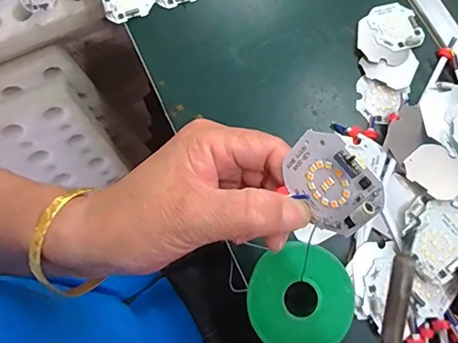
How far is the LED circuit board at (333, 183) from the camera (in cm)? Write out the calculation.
Opposite edges: (294, 144), (366, 223)
Real size ~ 4.9 cm
Size in the image = sqrt((366 - 294)**2 + (223 - 144)**2) = 107 px
Focal length ~ 450 px
Distance = focal length * real size / size in the image = 450 * 4.9 / 107 = 20.6 cm
